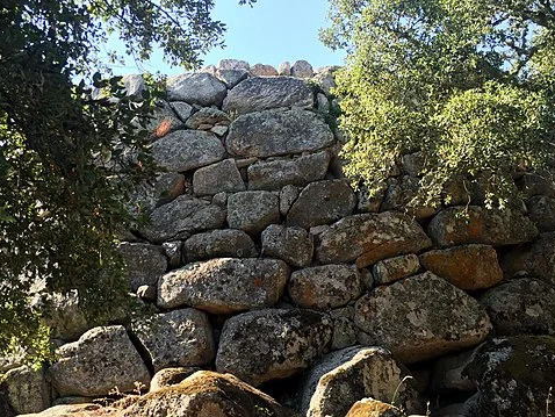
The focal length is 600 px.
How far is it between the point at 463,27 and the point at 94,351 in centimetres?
824

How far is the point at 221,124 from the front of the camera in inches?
495

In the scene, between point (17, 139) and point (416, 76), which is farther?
point (416, 76)

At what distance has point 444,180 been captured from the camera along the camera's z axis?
9735 millimetres

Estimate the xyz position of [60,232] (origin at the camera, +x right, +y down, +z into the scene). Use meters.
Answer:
(-2.12, 0.24, 5.82)

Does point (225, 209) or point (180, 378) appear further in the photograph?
point (225, 209)

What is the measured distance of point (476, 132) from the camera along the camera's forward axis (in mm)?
8613

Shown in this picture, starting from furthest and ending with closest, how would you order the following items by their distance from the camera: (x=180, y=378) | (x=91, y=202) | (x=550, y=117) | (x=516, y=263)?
(x=516, y=263), (x=550, y=117), (x=180, y=378), (x=91, y=202)

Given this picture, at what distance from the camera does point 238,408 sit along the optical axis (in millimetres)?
6512

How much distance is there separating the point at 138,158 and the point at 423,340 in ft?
19.1

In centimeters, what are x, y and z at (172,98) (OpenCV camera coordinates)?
(-232, -243, 1330)

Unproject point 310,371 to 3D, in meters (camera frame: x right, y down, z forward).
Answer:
(0.50, 2.45, 9.04)

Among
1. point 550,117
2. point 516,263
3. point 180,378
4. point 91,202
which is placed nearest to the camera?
point 91,202

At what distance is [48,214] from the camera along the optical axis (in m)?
5.91

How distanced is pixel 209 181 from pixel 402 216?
12.0 ft

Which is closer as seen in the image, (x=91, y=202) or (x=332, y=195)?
(x=91, y=202)

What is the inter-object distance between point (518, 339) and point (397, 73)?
485 cm

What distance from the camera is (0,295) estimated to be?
561 cm

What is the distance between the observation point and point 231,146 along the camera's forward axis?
1201 cm

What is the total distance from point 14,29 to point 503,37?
8704 mm

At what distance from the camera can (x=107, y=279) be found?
6001 mm

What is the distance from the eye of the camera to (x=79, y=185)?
5175 millimetres

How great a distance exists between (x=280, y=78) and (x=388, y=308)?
5.97 meters
